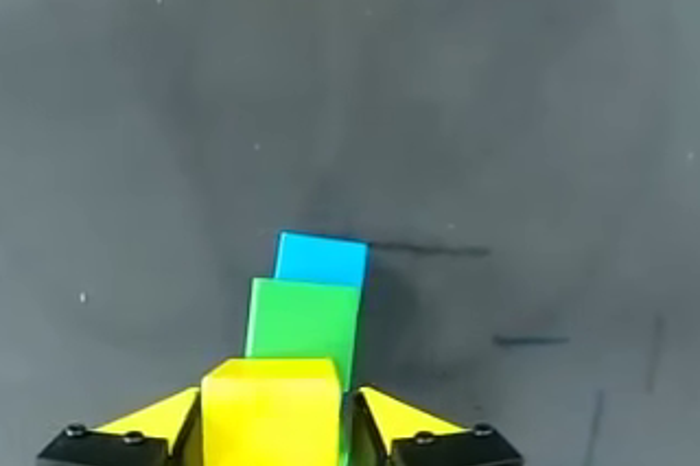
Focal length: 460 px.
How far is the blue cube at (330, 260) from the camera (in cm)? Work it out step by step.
True size ≈ 2.9 cm
Opposite edges: (278, 255), (363, 264)
Size in pixels = sqrt((363 - 278)^2 + (264 - 255)^2) = 85 px
Depth = focal length * true size / size in pixels = 460 * 2.9 / 85 = 15.7 cm
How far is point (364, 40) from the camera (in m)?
0.199
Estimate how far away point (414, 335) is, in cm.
17.9
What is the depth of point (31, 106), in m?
0.207
